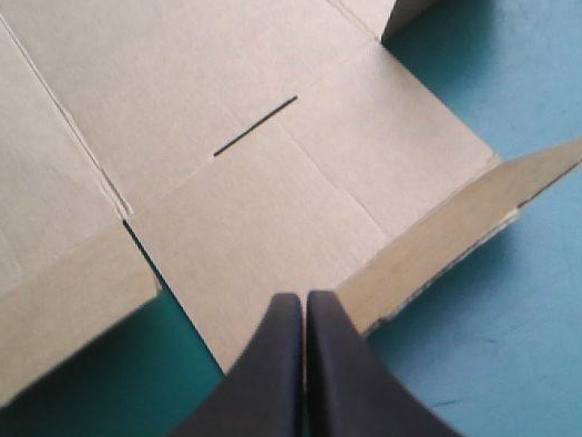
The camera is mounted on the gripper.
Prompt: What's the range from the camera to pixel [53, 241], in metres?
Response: 0.297 m from the camera.

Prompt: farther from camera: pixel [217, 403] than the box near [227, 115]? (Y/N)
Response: N

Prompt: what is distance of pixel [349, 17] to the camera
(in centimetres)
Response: Roughly 32.6 cm.

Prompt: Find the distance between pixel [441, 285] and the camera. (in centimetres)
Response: I'd estimate 26.4 cm.

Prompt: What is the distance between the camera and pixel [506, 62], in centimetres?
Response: Pixel [506, 62] sits about 30.4 cm away.

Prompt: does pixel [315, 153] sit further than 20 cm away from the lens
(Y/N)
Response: Y

